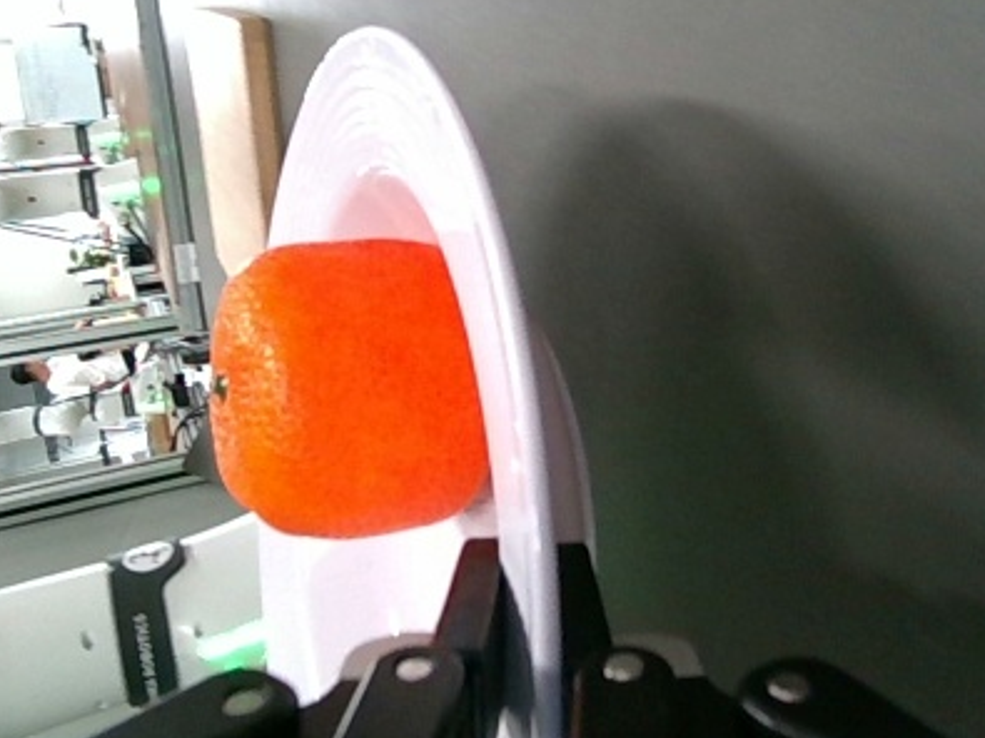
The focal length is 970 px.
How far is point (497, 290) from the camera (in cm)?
13.8
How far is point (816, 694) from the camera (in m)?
0.110
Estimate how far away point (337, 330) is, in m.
0.192
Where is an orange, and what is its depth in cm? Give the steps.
Location: (345, 410)
Opposite edges: (325, 243), (361, 535)
Size in pixels = sqrt((361 - 325)^2 + (535 - 243)^2) = 294 px
Actual size: about 6.2 cm
Distance from the camera = focal length * actual size / size in pixels = 970 * 6.2 / 294 = 20.5 cm
